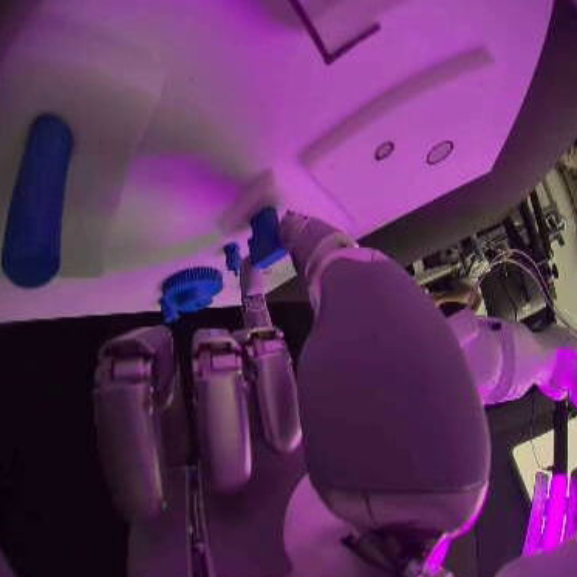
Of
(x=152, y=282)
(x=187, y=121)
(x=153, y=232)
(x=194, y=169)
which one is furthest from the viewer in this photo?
(x=152, y=282)

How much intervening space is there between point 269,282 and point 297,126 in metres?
0.222

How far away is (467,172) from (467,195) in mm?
84

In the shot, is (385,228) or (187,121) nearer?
(187,121)

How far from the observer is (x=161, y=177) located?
8.8cm

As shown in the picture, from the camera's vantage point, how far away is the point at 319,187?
0.136 metres

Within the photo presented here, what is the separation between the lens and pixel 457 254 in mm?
1050

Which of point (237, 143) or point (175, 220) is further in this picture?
point (175, 220)

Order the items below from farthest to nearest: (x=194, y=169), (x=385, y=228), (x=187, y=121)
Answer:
1. (x=385, y=228)
2. (x=194, y=169)
3. (x=187, y=121)

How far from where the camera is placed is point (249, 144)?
9.3 cm

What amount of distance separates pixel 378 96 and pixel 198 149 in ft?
0.289

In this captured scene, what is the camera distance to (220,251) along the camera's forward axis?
6.85 inches

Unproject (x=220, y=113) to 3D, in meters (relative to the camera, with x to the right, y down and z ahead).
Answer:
(-0.029, -0.058, 0.074)

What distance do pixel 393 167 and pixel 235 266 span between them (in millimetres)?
135

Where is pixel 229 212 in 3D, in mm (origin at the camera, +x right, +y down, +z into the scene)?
(-39, -40, 133)

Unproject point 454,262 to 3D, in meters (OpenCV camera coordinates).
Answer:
(1.072, -0.157, 1.097)

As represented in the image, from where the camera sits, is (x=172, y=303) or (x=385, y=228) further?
(x=385, y=228)

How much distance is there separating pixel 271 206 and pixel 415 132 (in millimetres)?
100

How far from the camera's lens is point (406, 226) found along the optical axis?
260 mm

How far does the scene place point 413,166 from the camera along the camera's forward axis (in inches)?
4.99

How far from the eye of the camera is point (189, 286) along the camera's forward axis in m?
0.182

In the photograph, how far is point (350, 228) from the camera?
20.4 centimetres

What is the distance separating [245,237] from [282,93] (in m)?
0.101
